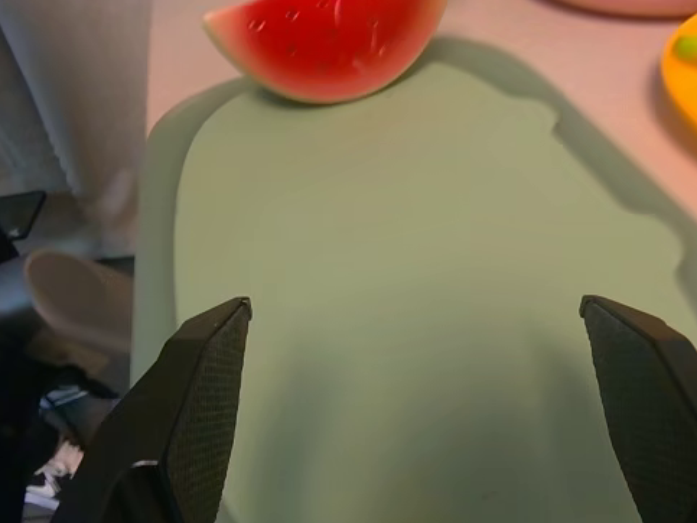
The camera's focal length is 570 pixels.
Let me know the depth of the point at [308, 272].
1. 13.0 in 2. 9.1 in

2. 9.1 in

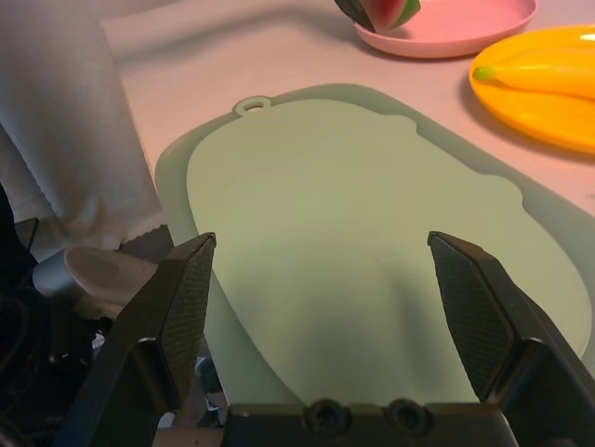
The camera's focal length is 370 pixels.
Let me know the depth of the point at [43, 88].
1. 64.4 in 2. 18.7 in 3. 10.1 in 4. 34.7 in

4. 34.7 in

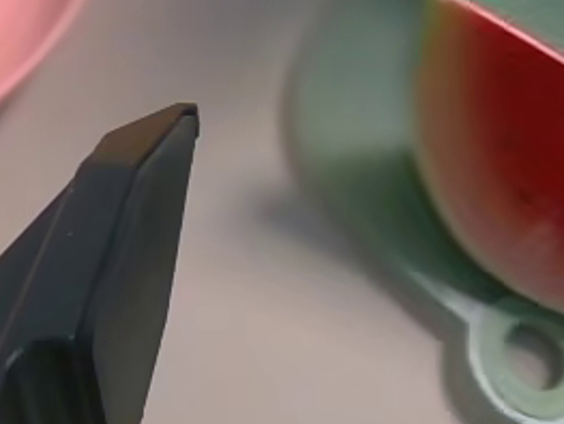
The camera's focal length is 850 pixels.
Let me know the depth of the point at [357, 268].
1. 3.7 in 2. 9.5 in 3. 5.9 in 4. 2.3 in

2. 9.5 in

